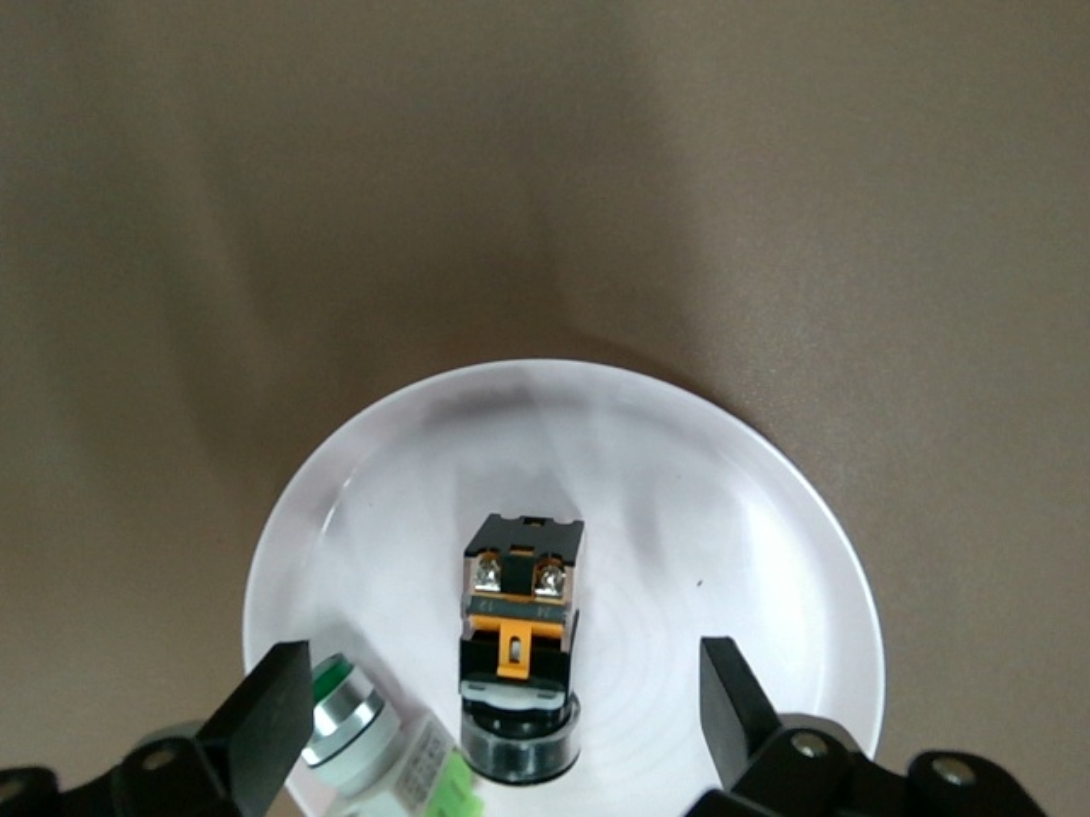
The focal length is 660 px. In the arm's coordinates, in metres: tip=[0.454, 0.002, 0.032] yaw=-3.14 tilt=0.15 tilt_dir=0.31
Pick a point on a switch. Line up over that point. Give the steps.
Switch: at (522, 622)
Spot straight below the gripper: (508, 642)
Offset right in the picture ≈ 0.004 m
Offset up in the picture ≈ 0.006 m
Picture right, in the arm's axes = (cos(yaw), sin(yaw)) = (cos(-3.14), sin(-3.14)) = (-1.000, -0.002)
Picture up, in the arm's axes = (-sin(yaw), cos(yaw)) = (0.002, -1.000)
Move = offset right × picture right + offset up × picture up = 0.004 × (-1.000, -0.002) + 0.006 × (0.002, -1.000) = (-0.004, -0.006) m
New position = tip + move = (0.454, 0.002) + (-0.004, -0.006) = (0.450, -0.004) m
Distance to move = √((-0.004)² + (-0.006)²) = 0.007 m
Lined up already (within 0.02 m)? 0.007 < 0.02, so yes
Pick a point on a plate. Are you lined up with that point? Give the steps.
Plate: at (748, 511)
Spot straight below the gripper: (508, 642)
Offset right in the picture ≈ 0.064 m
Offset up in the picture ≈ 0.027 m
Picture right, in the arm's axes = (cos(yaw), sin(yaw)) = (cos(-3.14), sin(-3.14)) = (-1.000, -0.002)
Picture up, in the arm's axes = (-sin(yaw), cos(yaw)) = (0.002, -1.000)
Move = offset right × picture right + offset up × picture up = 0.064 × (-1.000, -0.002) + 0.027 × (0.002, -1.000) = (-0.064, -0.027) m
New position = tip + move = (0.454, 0.002) + (-0.064, -0.027) = (0.390, -0.025) m
Distance to move = √((-0.064)² + (-0.027)²) = 0.069 m
Lined up (within 0.02 m)? 0.069 ≥ 0.02, so no
